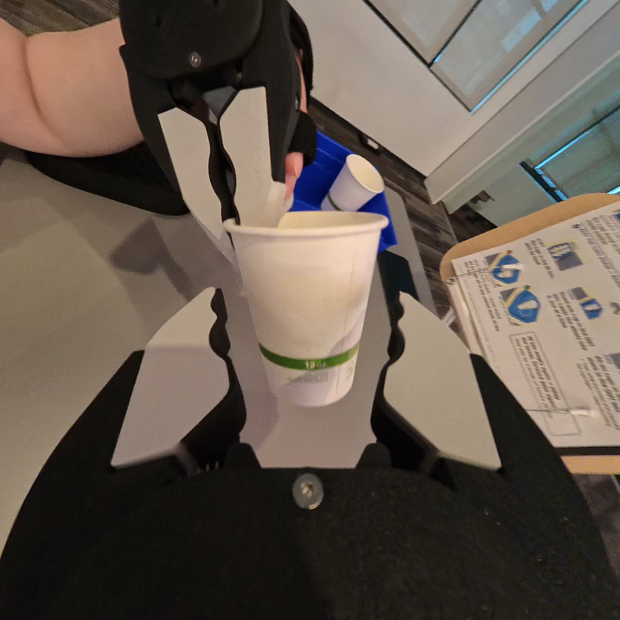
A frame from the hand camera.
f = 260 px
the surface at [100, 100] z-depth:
0.248 m
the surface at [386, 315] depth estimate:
0.528 m
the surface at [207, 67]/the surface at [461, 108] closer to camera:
the surface at [207, 67]
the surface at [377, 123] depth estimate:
2.701 m
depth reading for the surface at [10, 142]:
0.269 m
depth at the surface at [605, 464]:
0.282 m
